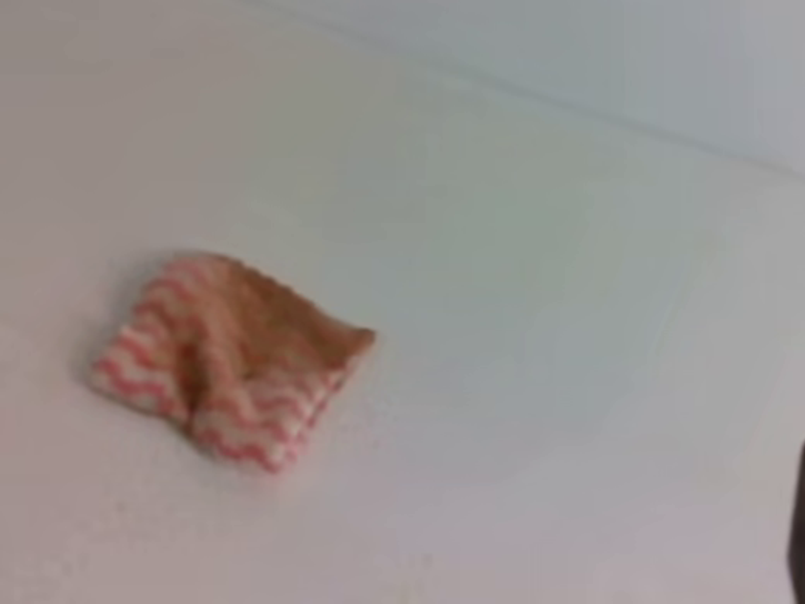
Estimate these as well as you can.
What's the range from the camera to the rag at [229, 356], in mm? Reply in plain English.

Looking through the camera, the rag at [229, 356] is about 443 mm away.

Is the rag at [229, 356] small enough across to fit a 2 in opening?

No.

